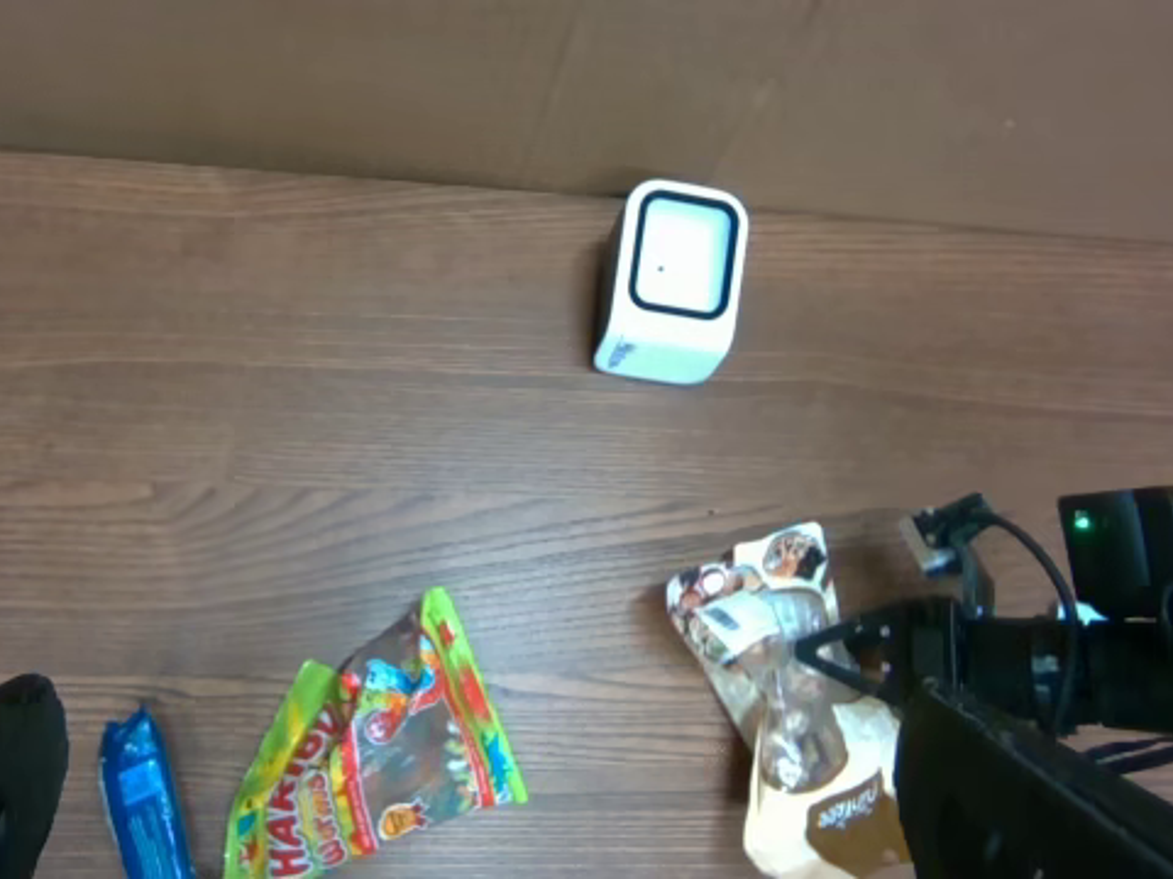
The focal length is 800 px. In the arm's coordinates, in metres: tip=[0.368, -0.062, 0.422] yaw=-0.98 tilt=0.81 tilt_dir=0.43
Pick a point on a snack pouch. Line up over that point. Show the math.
Snack pouch: pixel (384, 755)
Where the gripper would land: (358, 723)
Offset right in the image ≈ 0.016 m
Offset up in the image ≈ -0.017 m
Image right, in the arm's axes = (cos(yaw), sin(yaw)) = (cos(-0.98), sin(-0.98)) = (0.557, -0.830)
Image up, in the arm's axes = (-sin(yaw), cos(yaw)) = (0.830, 0.557)
Move = offset right × image right + offset up × image up = 0.016 × (0.557, -0.830) + (-0.017) × (0.830, 0.557) = (-0.005, -0.023) m
Target = tip + move = (0.368, -0.062) + (-0.005, -0.023) = (0.363, -0.085) m
Length of the move = √((-0.005)² + (-0.023)²) = 0.024 m
Already lined up (within 0.02 m)? 0.024 ≥ 0.02, so no
